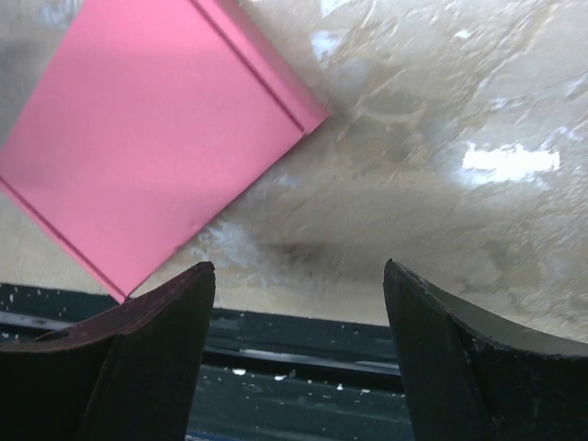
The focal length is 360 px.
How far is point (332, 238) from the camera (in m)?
0.162
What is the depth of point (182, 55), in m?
0.119
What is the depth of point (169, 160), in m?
0.135
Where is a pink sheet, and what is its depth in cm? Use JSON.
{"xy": [163, 103], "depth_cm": 12.7}
